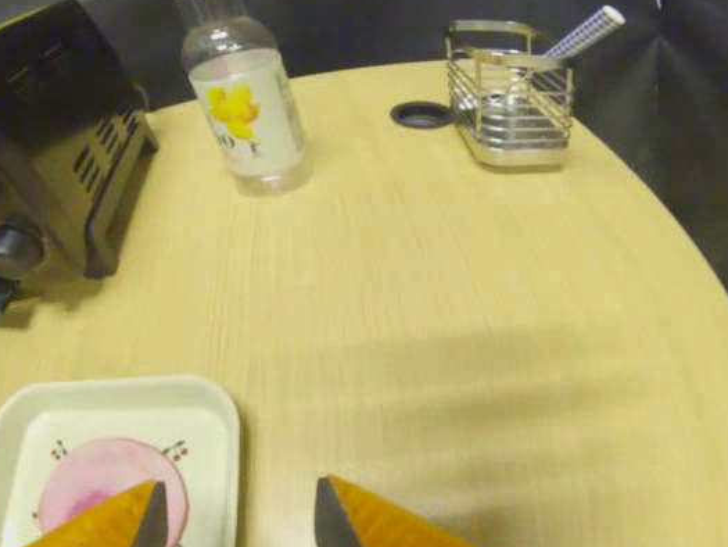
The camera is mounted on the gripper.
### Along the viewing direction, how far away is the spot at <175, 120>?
42.9 centimetres

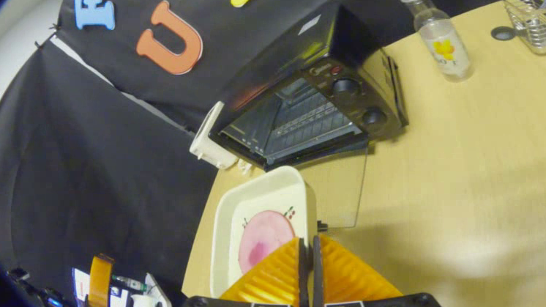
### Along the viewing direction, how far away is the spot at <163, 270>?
102.8 centimetres

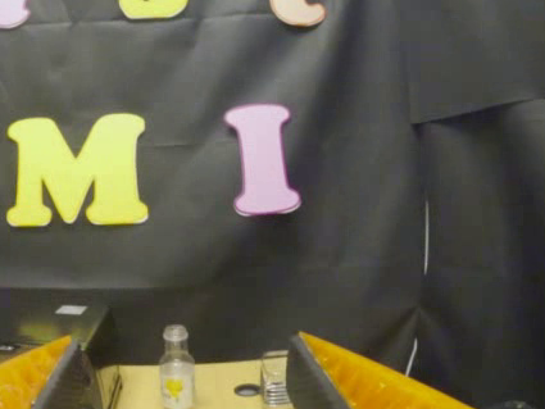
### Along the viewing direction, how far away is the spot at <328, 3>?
109.5 centimetres

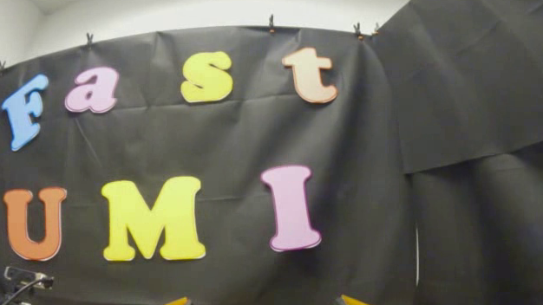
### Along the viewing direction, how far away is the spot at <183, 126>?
93.7 centimetres

